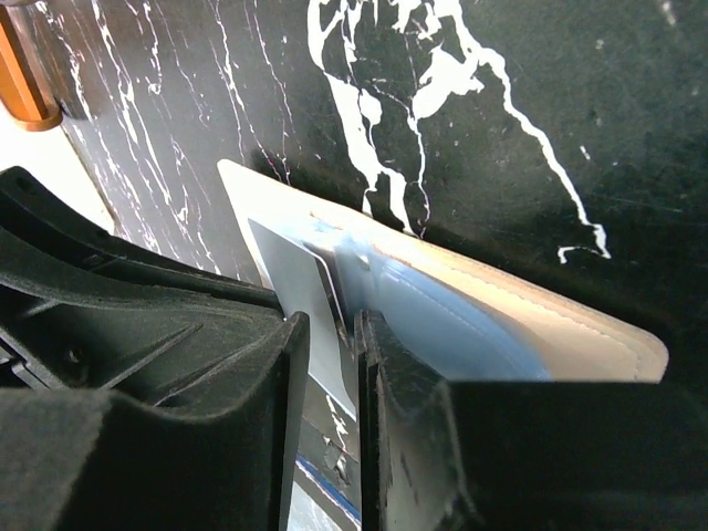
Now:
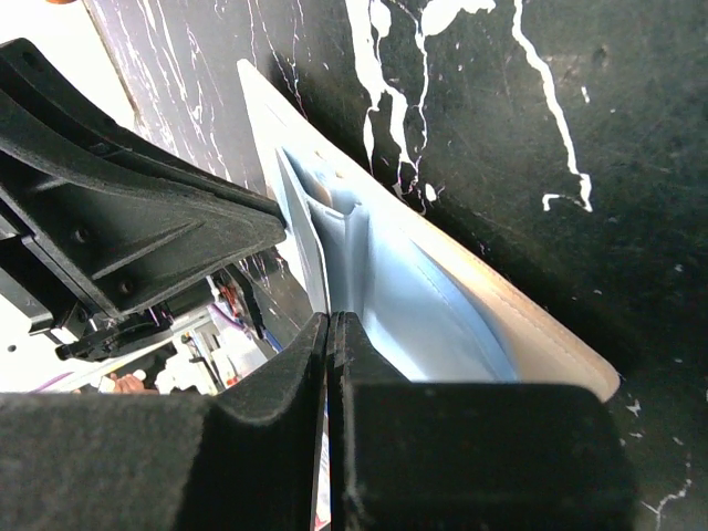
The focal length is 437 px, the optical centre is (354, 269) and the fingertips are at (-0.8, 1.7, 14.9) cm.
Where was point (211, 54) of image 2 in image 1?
[197, 159]
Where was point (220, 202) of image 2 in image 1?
[218, 302]
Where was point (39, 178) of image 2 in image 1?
[30, 303]
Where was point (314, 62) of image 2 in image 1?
[306, 154]
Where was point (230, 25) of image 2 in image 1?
[216, 131]
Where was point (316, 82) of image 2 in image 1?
[309, 172]
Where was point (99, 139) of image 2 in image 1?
[93, 252]
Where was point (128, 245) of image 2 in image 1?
[125, 358]
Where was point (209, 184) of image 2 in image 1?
[205, 282]
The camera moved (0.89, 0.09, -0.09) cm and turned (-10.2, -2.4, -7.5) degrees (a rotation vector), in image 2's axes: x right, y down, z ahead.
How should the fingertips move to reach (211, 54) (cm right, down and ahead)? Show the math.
Same point in image 1: (197, 159)
Lens distortion: small
With the camera's turn undone = (197, 159) rotated by (10.2, 2.4, 7.5) degrees = (229, 54)
Parallax in x = 229 - 211 = 18 px
Pixels from centre = 229 - 354 = -125 px
Depth = (focal length · move right - pixels from centre · move ahead) / parallax = (437 · 0.89 - (-125) · (-0.09)) / 18 = (388.93 - 11.25) / 18 = 377.68 / 18 = 21.0 cm
Right of the camera ≈ -7.0 cm
Down from the camera ≈ -10.5 cm
Offset = (right, down, depth) - fingertips = (-7.0, -10.5, 21.0) - (-0.8, 1.7, 14.9) = (-6.2, -12.2, 6.1) cm
Is that point where the fingertips would close? no
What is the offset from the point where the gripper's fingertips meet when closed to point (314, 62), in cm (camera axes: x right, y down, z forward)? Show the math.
Same point in image 1: (306, 154)
Lens distortion: small
With the camera's turn undone = (306, 154) rotated by (10.2, 2.4, 7.5) degrees = (344, 62)
Parallax in x = 344 - 314 = 30 px
Pixels from centre = 344 - 354 = -10 px
Depth = (focal length · move right - pixels from centre · move ahead) / parallax = (437 · 0.89 - (-10) · (-0.09)) / 30 = (388.93 - 0.9) / 30 = 388.03 / 30 = 12.9 cm
Right of the camera = (x - centre x) · depth / focal length = (314 - 354) · 12.9 / 437 = -1.2 cm
Down from the camera = (y - centre y) · depth / focal length = (62 - 269) · 12.9 / 437 = -6.1 cm
Offset = (right, down, depth) - fingertips = (-1.2, -6.1, 12.9) - (-0.8, 1.7, 14.9) = (-0.4, -7.8, -2.0) cm
Is that point where the fingertips would close? no
